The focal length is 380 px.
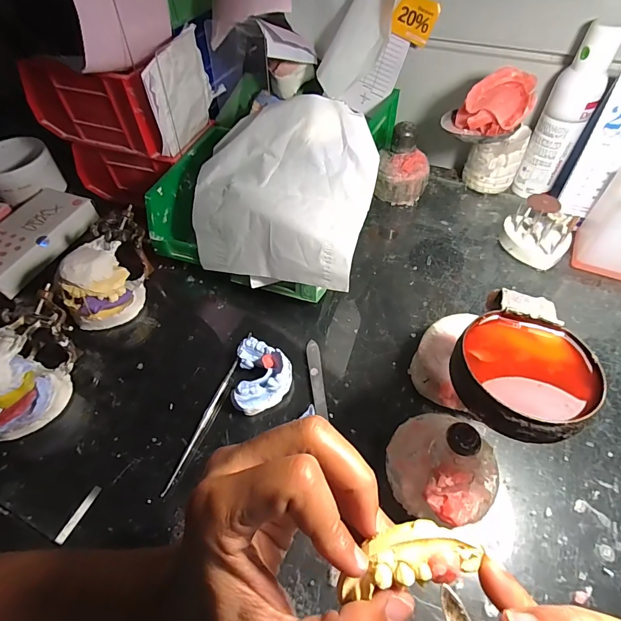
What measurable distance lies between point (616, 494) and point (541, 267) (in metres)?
0.229

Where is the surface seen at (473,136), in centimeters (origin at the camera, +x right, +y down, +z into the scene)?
(17.2, -18.4, 40.1)

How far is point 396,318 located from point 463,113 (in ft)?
0.786

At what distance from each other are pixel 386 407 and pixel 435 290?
0.497ft

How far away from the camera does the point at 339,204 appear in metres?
0.346

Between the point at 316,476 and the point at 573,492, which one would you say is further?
the point at 573,492

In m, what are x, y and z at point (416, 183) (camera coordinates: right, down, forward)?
(0.134, -0.161, 0.481)

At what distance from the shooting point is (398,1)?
43.7 centimetres

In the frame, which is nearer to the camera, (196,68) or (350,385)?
(350,385)

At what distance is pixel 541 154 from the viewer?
46.0 cm

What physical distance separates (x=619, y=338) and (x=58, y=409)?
0.541 metres

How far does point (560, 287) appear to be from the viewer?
1.357 ft

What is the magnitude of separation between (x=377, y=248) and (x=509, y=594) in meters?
0.361

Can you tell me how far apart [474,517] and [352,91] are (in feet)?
1.696

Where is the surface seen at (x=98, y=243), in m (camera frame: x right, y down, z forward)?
(-0.222, -0.070, 0.398)

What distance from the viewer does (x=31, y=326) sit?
13.22 inches

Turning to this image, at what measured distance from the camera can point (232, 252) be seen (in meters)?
0.390

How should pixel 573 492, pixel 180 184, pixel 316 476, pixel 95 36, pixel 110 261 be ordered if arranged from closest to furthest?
1. pixel 316 476
2. pixel 573 492
3. pixel 95 36
4. pixel 110 261
5. pixel 180 184

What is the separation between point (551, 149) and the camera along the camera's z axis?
0.449 metres

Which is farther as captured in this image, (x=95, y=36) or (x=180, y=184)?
(x=180, y=184)

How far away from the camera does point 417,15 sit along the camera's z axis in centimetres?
44.1

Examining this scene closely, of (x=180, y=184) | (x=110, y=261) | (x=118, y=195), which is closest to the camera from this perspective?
(x=110, y=261)

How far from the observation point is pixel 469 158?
1.641 feet
